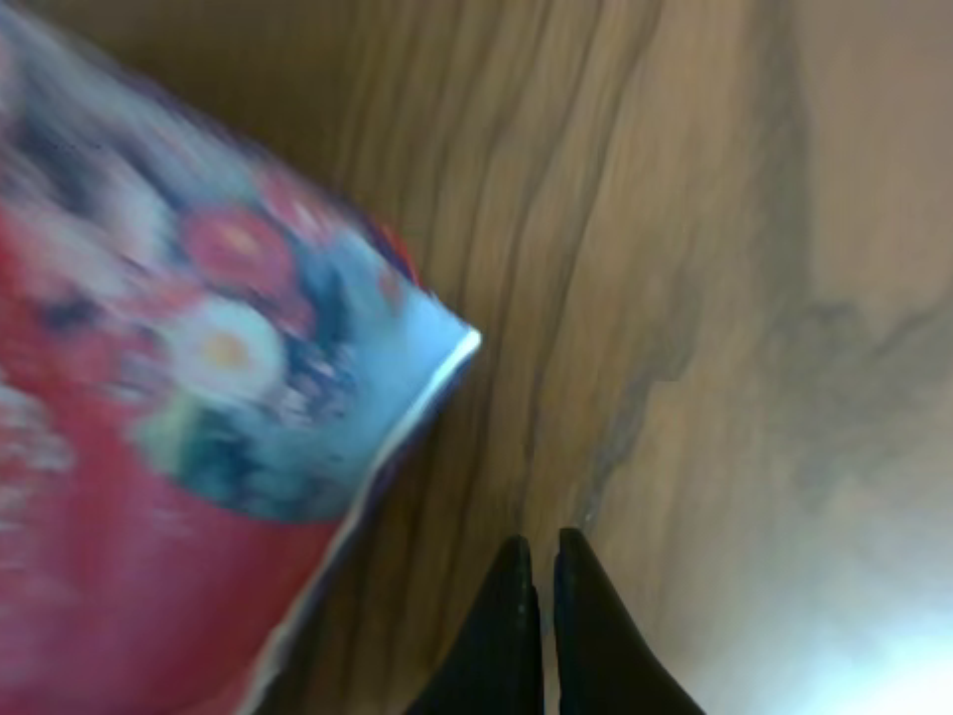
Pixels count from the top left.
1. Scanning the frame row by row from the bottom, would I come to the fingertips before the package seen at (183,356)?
yes
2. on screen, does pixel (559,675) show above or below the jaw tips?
below
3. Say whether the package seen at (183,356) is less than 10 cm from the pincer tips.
yes
